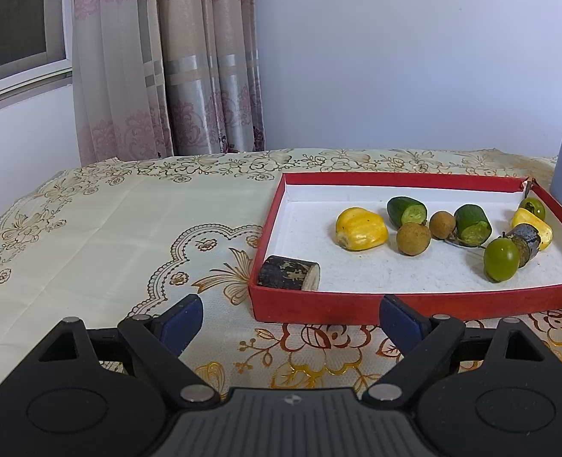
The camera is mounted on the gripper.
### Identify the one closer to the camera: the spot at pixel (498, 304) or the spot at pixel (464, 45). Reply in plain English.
The spot at pixel (498, 304) is nearer the lens.

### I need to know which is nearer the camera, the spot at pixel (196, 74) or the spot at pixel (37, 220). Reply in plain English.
It's the spot at pixel (37, 220).

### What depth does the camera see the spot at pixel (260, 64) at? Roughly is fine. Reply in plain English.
That's 1.12 m.

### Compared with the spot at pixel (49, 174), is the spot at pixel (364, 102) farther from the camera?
yes

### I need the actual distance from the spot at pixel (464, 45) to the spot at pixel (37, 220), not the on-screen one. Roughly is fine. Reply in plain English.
approx 1.12 m

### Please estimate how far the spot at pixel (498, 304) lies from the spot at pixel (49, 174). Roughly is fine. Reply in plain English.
About 0.96 m, straight-line.

